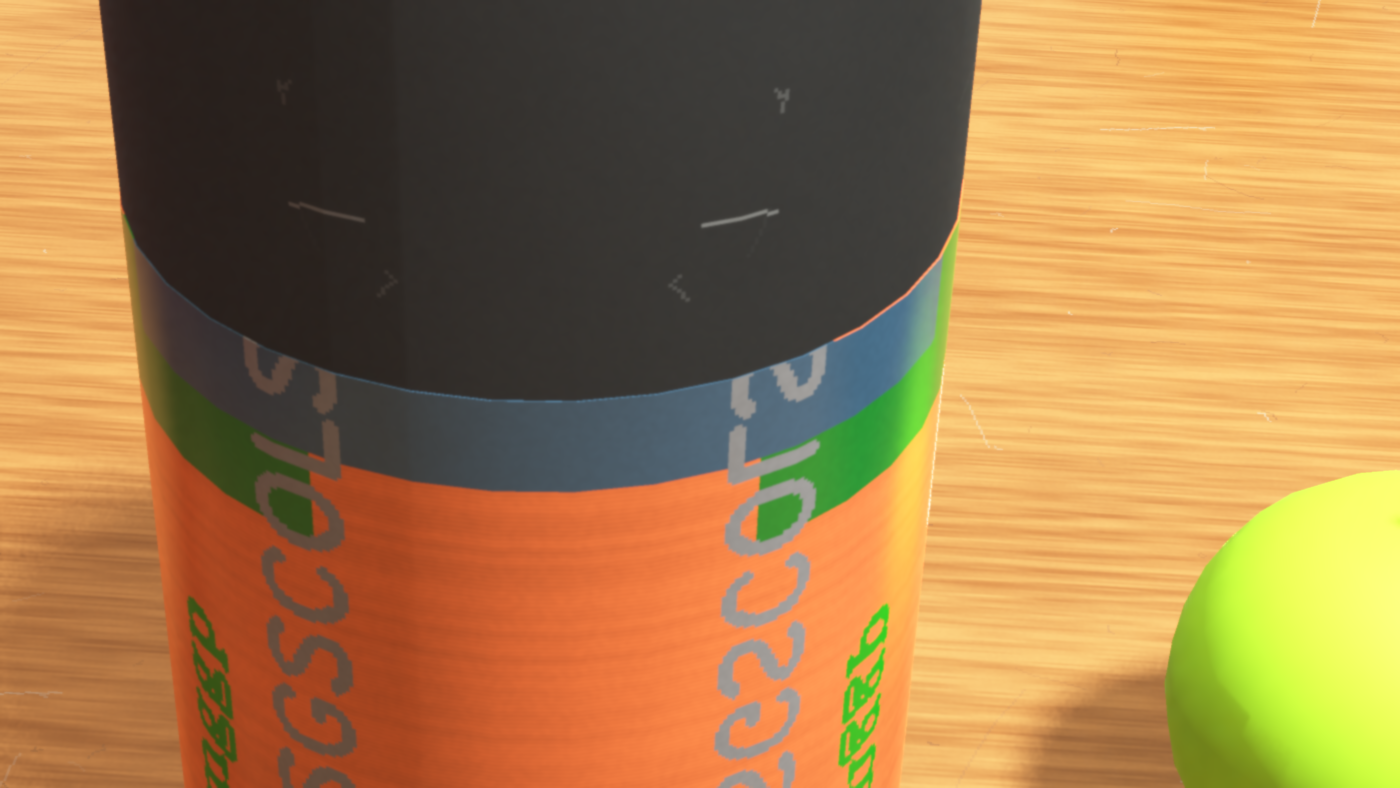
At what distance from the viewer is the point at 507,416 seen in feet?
0.698

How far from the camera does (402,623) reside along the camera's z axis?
227mm

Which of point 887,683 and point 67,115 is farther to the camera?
point 67,115

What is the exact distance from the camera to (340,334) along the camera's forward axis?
0.694 feet

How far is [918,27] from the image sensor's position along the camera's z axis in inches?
8.25

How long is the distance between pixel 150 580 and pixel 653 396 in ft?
0.749

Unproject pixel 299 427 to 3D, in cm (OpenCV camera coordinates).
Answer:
(-3.3, 0.3, 22.0)

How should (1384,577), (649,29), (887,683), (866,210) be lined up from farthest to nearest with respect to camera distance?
(1384,577) > (887,683) > (866,210) > (649,29)

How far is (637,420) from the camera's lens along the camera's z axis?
0.214m

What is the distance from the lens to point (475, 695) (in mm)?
231

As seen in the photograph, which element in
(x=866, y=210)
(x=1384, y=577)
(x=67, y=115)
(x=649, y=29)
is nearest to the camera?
(x=649, y=29)

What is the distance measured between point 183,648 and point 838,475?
0.222ft

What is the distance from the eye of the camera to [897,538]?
24.5 cm

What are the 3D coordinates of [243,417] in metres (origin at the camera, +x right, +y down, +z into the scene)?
(-0.038, 0.002, 0.223)

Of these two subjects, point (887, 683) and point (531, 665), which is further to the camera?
point (887, 683)

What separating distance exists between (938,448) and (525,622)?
0.788 ft

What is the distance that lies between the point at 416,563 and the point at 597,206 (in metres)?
0.039

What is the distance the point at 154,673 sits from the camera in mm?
406

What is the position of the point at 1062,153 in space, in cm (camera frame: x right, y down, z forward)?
(7.3, -4.9, 54.1)

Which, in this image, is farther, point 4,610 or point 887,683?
point 4,610

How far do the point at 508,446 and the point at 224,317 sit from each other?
2.6cm

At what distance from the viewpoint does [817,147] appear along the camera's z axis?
0.207 m
